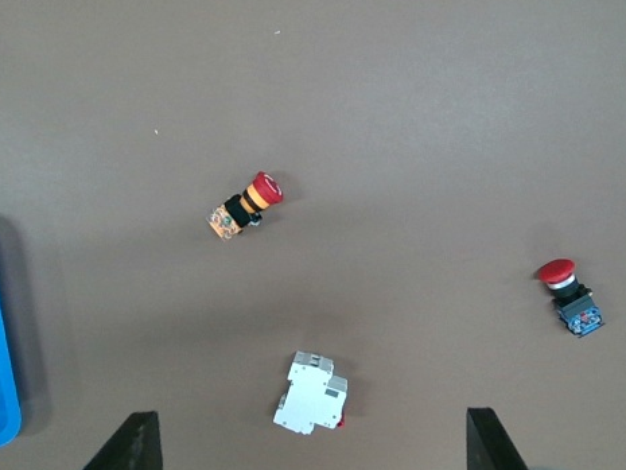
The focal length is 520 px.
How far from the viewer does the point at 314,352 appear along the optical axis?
0.588 meters

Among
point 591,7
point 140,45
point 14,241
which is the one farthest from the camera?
point 14,241

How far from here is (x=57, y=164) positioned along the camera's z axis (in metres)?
0.586

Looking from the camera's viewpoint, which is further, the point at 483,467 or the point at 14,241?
the point at 14,241

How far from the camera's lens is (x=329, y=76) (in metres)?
0.539

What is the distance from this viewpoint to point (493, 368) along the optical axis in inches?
22.36

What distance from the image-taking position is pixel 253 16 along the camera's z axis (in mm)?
539

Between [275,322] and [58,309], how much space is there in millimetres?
250

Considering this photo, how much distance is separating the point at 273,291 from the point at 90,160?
0.804 ft

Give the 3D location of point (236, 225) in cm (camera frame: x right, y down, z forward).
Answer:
(-7.8, -1.0, 54.4)

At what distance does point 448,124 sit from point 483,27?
0.337ft

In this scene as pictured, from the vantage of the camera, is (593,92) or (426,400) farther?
(426,400)

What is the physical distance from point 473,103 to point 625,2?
179 millimetres

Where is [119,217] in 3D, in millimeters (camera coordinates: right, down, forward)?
(-213, -19, 588)

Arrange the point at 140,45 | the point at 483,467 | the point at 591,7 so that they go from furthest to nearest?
the point at 140,45 > the point at 591,7 > the point at 483,467

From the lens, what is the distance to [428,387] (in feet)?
1.901

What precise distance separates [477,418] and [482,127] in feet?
1.453

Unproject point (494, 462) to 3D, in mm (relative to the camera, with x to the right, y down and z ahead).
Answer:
(42, 52, 117)

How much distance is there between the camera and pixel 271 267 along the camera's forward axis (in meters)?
0.578

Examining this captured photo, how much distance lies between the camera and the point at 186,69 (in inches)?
21.84

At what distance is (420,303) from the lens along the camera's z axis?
56.6 cm

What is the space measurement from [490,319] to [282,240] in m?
0.244

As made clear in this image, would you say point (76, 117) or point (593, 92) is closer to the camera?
point (593, 92)
